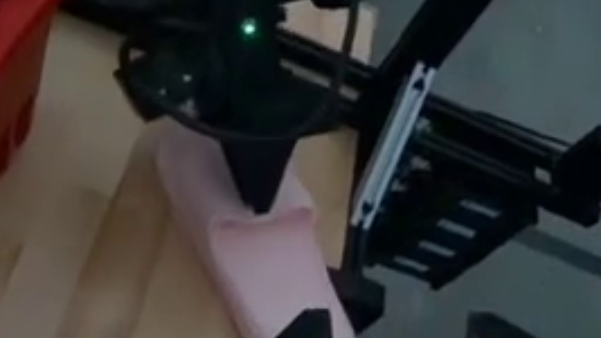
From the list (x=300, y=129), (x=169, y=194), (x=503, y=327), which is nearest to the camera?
(x=503, y=327)

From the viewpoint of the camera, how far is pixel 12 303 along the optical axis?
503 millimetres

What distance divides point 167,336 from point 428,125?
14.23 inches

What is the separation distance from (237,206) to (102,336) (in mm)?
142

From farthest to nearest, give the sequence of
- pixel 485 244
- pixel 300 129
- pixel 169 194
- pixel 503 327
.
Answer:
pixel 485 244 > pixel 169 194 > pixel 300 129 > pixel 503 327

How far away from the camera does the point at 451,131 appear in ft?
2.502

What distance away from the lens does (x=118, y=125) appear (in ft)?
2.035

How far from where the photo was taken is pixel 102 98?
24.82 inches

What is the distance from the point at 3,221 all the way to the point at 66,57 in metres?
0.169

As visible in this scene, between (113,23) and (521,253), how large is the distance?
1568mm

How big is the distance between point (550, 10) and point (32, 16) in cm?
251.5

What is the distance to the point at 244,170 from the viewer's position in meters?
0.519

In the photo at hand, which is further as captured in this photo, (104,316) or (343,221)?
(343,221)

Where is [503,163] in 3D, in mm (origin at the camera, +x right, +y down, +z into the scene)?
(213, -5, 758)

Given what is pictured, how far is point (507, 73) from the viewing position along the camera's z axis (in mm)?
2310

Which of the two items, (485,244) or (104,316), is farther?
(485,244)

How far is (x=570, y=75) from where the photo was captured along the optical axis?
244.8 cm

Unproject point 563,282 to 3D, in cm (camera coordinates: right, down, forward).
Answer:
(73.7, 31.8, 198.6)

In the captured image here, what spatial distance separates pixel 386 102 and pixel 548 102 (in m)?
1.773

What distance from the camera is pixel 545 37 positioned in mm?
2522

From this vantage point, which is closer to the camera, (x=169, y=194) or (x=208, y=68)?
(x=208, y=68)

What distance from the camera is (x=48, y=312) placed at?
51.0 centimetres

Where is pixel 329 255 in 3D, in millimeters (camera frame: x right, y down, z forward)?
(26, 75, 627)
